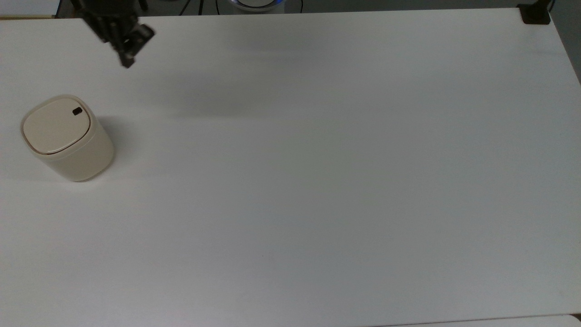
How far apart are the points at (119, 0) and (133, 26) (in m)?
0.047
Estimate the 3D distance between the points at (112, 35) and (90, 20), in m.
0.039
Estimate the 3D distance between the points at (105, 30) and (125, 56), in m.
0.056
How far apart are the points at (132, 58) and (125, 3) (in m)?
0.121
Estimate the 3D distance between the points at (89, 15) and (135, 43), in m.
0.085
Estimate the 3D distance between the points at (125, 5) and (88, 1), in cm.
4.6
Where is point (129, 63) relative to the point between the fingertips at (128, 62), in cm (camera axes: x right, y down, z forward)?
0.6, 0.5, -1.2
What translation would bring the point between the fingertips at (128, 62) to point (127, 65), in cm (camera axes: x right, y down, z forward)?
0.3, 0.7, -1.4
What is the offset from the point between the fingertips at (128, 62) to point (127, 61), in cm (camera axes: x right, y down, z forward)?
0.5, 0.2, -1.8
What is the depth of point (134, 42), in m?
0.616
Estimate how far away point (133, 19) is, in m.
0.594
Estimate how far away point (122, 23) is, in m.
0.594
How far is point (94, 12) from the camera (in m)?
0.559
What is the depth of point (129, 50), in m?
0.637
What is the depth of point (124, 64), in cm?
68.4
